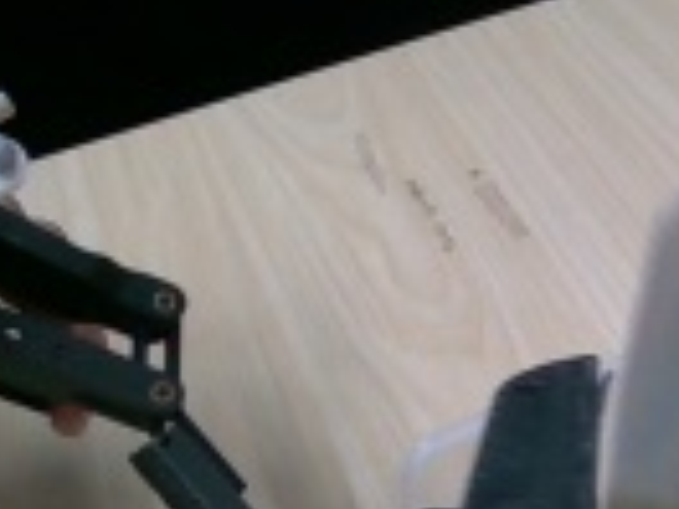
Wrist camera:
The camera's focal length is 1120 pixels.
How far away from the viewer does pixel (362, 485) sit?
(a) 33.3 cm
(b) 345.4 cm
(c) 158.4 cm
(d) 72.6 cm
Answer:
a
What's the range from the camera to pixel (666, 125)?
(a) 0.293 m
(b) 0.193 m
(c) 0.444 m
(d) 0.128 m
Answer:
c
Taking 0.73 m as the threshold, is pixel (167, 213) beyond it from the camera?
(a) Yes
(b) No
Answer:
b
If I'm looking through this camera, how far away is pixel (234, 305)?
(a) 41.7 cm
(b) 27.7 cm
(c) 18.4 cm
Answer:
a
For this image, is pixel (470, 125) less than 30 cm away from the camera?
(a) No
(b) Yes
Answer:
a
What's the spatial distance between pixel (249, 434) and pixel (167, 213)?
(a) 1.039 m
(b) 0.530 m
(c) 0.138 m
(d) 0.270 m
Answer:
c
